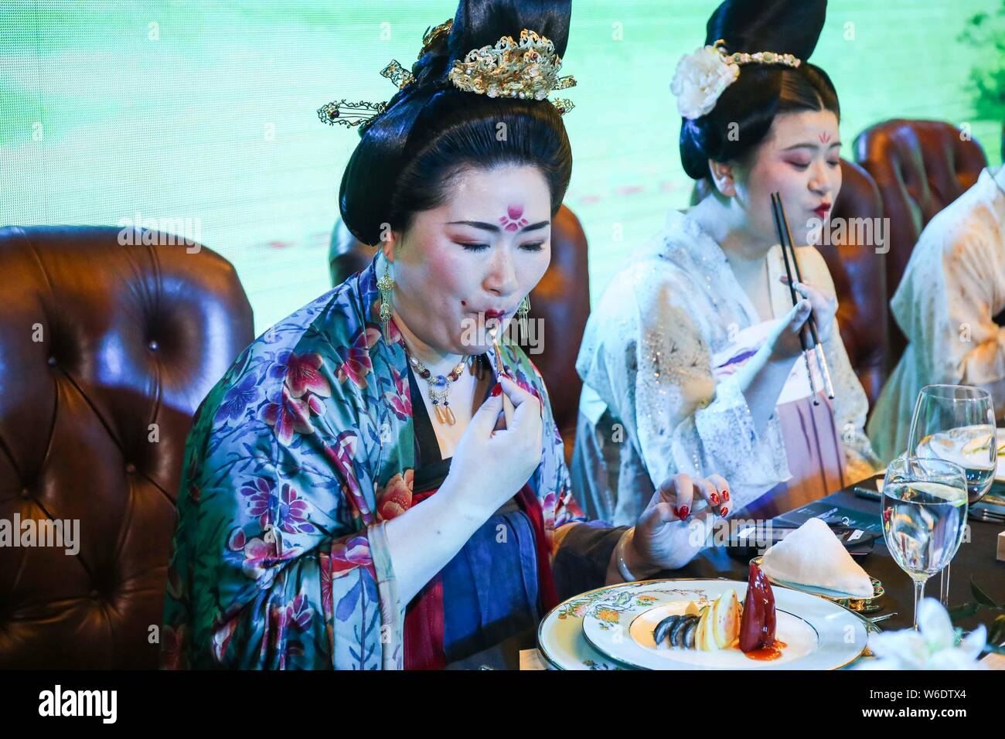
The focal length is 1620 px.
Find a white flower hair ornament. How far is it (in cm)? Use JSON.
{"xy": [713, 76], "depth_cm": 191.7}
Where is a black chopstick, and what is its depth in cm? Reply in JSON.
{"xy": [811, 318], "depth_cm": 191.5}
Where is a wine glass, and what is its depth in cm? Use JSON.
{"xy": [957, 440], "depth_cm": 158.2}
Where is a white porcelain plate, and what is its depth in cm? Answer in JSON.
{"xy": [664, 598], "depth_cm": 142.5}
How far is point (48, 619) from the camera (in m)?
1.53
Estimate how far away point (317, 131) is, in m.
1.58
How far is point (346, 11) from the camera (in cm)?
159.0
